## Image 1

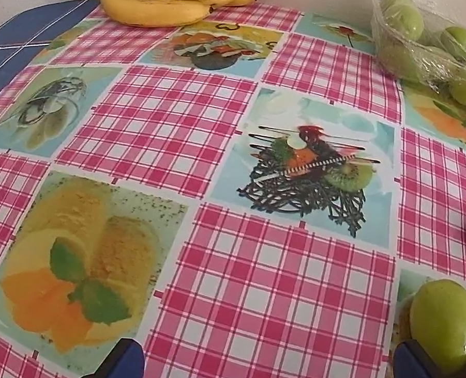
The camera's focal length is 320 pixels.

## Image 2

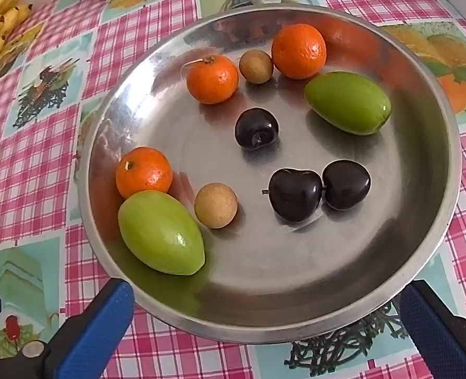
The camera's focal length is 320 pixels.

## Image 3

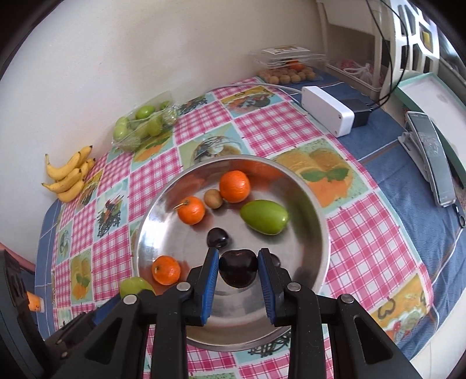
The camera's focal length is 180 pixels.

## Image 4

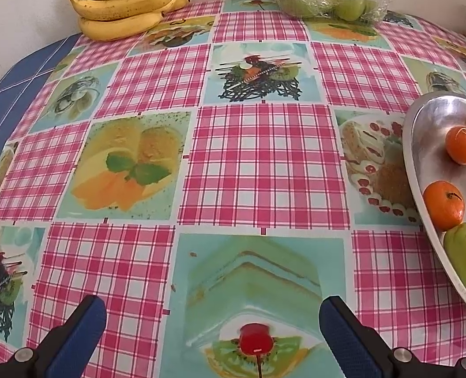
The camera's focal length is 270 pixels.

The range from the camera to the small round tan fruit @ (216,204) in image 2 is 0.172m.
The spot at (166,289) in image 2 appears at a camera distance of 0.162m.
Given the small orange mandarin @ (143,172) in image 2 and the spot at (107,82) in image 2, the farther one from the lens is the spot at (107,82) in image 2.
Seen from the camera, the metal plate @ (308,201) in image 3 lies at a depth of 0.178m.
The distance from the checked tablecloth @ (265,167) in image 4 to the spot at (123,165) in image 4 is 0.123m.
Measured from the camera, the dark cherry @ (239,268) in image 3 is 0.118m away.
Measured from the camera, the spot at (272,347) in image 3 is 0.142m away.
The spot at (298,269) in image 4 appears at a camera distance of 0.163m.
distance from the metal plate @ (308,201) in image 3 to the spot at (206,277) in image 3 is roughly 0.136m
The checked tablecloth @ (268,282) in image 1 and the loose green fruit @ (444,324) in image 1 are 0.095m apart.
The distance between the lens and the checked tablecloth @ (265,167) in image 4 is 0.208m.
